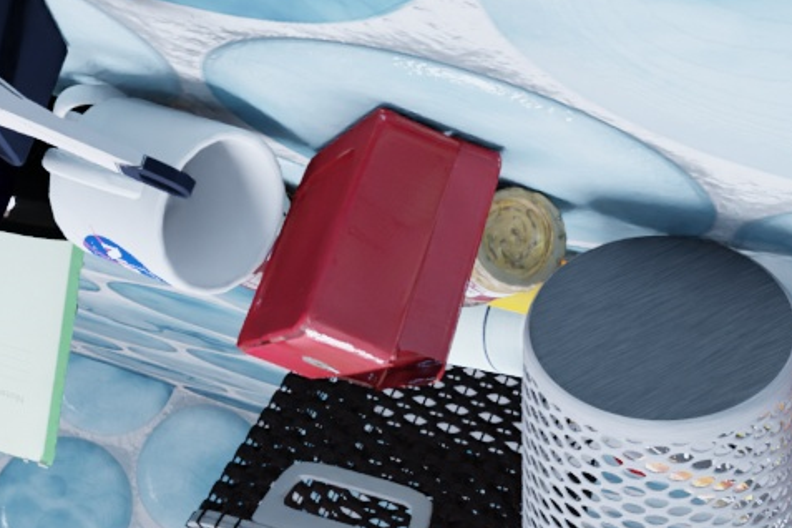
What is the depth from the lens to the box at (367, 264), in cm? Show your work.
Opposite edges: (406, 114), (310, 379)
Actual size across the view ≈ 14.8 cm
Apparent size = √((406 − 310)² + (379 − 114)²) = 282 px
Focal length ≈ 1520 px
Depth = focal length × actual size / apparent size = 1520 × 14.8 / 282 = 79.8 cm
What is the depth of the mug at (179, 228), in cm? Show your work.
Opposite edges: (42, 158), (279, 234)
Actual size across the view ≈ 13.4 cm
Apparent size = √((279 − 42)² + (234 − 158)²) = 249 px
Depth = focal length × actual size / apparent size = 1520 × 13.4 / 249 = 81.8 cm
